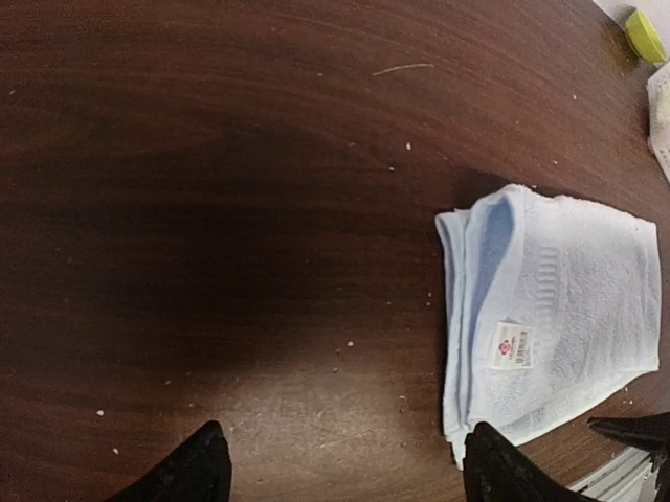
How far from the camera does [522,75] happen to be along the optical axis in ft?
0.880

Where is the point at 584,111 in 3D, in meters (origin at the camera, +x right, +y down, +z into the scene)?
(0.268, -0.167, 0.305)

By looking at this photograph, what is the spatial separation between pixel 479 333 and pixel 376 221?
0.301 ft

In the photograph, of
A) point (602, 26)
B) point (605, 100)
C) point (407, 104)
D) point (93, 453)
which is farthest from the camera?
point (602, 26)

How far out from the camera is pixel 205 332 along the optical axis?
0.164 metres

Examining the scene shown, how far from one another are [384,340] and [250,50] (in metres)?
0.191

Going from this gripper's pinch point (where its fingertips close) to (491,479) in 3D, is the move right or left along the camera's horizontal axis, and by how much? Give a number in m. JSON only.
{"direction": "right", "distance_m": 0.038}

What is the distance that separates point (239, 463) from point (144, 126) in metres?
0.189

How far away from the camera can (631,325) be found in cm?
27.5

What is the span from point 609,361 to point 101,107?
17.24 inches

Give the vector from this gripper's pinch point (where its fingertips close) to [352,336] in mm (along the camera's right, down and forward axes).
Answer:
(4, -12, 98)

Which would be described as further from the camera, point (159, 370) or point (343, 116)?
point (343, 116)

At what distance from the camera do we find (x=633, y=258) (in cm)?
28.3

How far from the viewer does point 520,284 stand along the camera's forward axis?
0.703ft

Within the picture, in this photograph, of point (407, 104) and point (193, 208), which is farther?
point (407, 104)

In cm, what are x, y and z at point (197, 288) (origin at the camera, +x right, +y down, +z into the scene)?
(-7.3, 1.3, 16.5)

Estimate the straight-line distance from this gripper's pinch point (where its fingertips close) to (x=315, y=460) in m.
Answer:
0.105

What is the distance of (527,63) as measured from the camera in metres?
0.274

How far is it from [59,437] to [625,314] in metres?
0.458

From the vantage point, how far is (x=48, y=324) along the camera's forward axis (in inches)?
5.29

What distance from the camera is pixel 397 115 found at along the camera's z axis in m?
0.213

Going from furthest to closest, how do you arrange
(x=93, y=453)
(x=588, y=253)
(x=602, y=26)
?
(x=602, y=26)
(x=588, y=253)
(x=93, y=453)

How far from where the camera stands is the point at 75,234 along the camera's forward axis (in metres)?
0.143

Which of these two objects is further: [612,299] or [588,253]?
[612,299]

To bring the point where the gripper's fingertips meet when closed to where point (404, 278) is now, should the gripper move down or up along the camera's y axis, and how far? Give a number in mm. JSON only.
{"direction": "up", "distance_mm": 43}

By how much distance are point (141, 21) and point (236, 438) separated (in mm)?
251

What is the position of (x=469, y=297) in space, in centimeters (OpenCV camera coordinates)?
(7.5, 2.2, 20.1)
